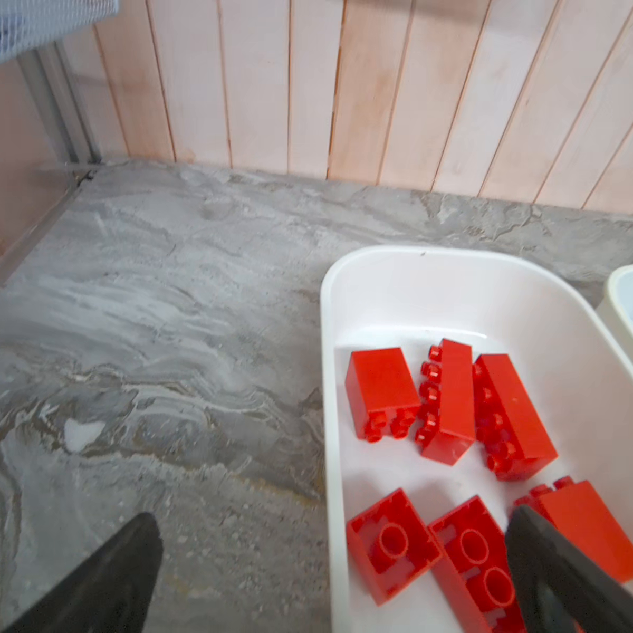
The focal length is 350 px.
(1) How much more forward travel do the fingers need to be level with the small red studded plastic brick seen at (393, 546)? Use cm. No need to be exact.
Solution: roughly 4 cm
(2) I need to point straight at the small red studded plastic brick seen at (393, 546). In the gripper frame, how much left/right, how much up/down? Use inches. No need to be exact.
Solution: right 1 in, then down 3 in
